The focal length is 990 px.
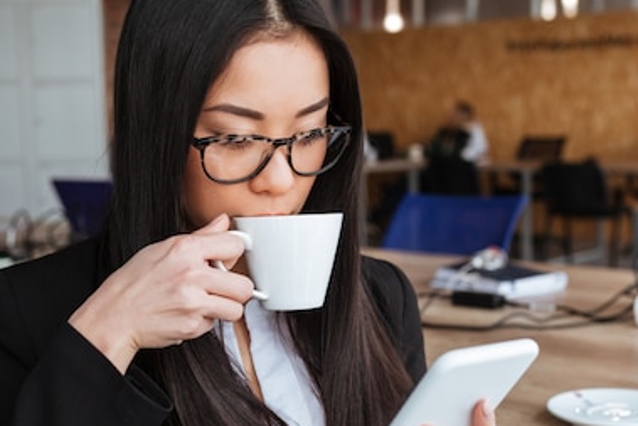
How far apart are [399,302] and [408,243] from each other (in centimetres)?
197

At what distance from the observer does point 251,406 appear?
40.1 inches

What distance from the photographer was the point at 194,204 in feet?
3.30

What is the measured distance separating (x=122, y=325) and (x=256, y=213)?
216 mm

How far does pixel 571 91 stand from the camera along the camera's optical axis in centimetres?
1042

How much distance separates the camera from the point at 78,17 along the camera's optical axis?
6.93 meters

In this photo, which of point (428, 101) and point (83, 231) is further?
point (428, 101)

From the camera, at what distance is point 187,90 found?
941 mm

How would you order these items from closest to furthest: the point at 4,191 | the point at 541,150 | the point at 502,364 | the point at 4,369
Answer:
the point at 502,364 → the point at 4,369 → the point at 4,191 → the point at 541,150

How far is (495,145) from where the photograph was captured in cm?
1108

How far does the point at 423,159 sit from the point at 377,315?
785 centimetres

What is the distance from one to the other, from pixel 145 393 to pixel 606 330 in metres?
1.21

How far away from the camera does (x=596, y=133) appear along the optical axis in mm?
10289

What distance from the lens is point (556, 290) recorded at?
2251 millimetres

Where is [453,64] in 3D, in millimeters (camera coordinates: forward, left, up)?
(11423, -1544, 1695)

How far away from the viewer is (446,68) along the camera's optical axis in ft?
37.7

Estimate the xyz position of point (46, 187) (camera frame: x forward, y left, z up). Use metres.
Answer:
(7.07, 1.93, 0.18)

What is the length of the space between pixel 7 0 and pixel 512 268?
5.52 m

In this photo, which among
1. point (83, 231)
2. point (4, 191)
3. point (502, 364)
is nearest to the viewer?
point (502, 364)

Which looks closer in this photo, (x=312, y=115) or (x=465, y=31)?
(x=312, y=115)

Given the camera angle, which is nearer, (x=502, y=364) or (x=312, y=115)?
(x=502, y=364)

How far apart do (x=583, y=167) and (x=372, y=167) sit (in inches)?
67.8

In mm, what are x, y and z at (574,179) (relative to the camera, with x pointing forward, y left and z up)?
(7664, -1983, 261)
